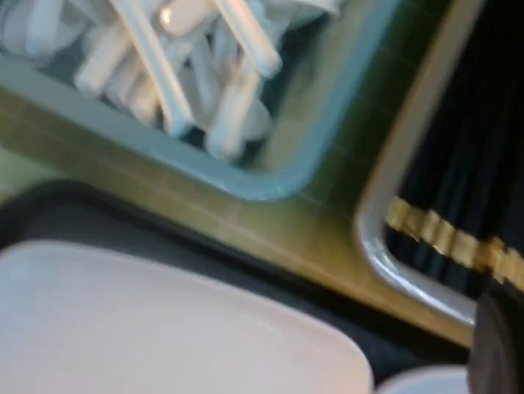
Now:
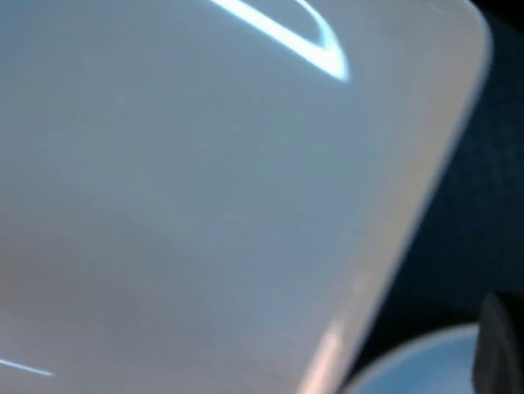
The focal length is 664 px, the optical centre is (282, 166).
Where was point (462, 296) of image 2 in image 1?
out of view
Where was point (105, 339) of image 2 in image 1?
out of view
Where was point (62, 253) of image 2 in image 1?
out of view
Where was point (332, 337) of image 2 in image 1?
out of view
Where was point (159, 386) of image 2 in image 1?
out of view
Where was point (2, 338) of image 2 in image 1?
out of view
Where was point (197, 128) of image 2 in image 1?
out of view
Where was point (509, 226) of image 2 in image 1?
out of view
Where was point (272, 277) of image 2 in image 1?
out of view
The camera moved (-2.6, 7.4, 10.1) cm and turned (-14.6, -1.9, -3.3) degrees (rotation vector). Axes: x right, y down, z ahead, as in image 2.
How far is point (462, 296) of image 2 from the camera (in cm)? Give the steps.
Match in image 1: out of view, so can't triangulate
Depth by eye ≈ 32.4 cm
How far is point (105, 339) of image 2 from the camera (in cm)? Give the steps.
Match in image 1: out of view, so can't triangulate
Depth by eye ≈ 29.8 cm
